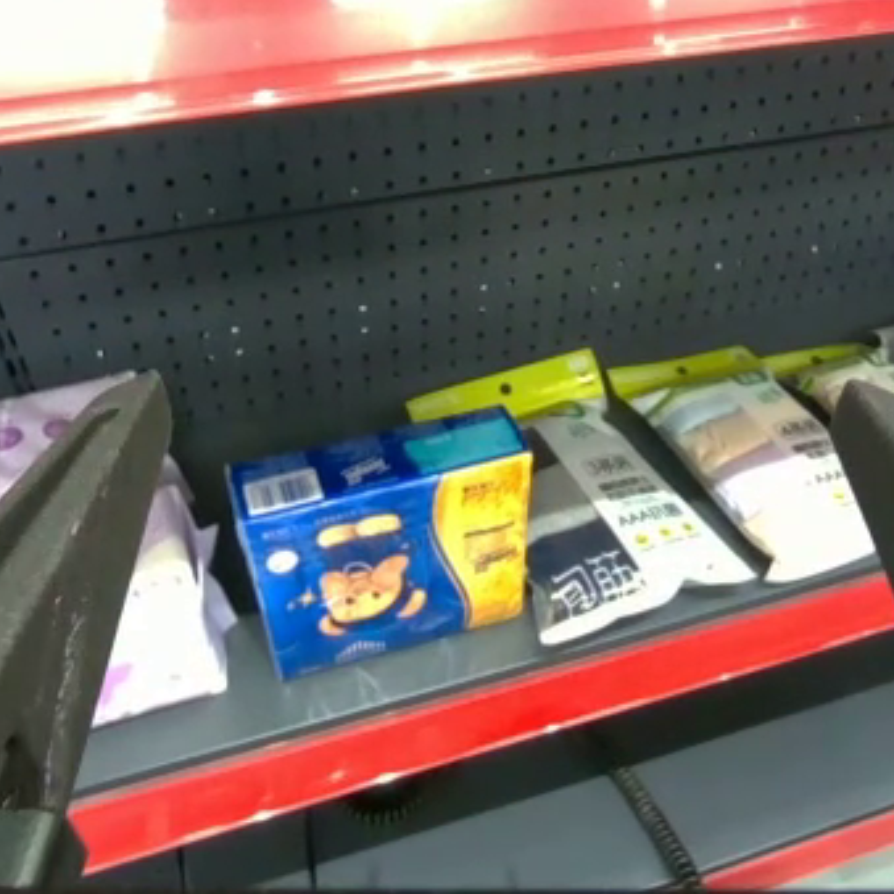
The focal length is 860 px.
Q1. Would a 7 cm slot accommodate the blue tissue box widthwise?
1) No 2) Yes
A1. 1

